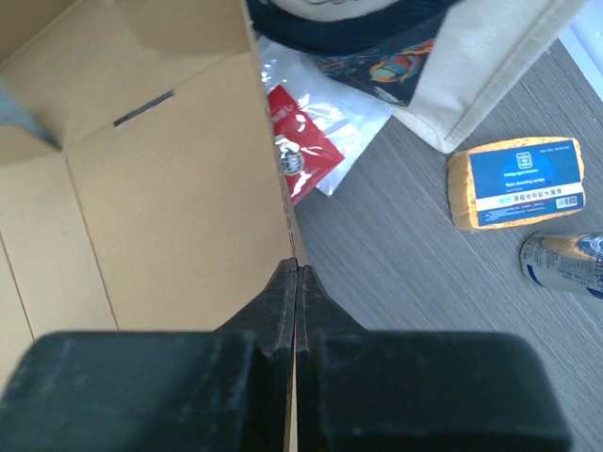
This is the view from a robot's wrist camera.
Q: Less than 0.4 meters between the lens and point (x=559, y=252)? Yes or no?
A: Yes.
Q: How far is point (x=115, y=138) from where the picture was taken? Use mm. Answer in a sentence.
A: Along the camera's viewing axis, point (x=115, y=138) is 247 millimeters out.
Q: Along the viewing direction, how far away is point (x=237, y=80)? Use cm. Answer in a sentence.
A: The distance from the camera to point (x=237, y=80) is 20.6 centimeters.
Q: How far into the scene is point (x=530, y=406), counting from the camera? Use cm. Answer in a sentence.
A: Point (x=530, y=406) has a depth from the camera of 3.1 centimeters.
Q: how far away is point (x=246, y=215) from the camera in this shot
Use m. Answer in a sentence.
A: Point (x=246, y=215) has a depth from the camera of 0.215 meters.
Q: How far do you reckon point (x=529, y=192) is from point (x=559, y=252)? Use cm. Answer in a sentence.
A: The real-world distance between point (x=529, y=192) and point (x=559, y=252) is approximately 5.4 centimeters.
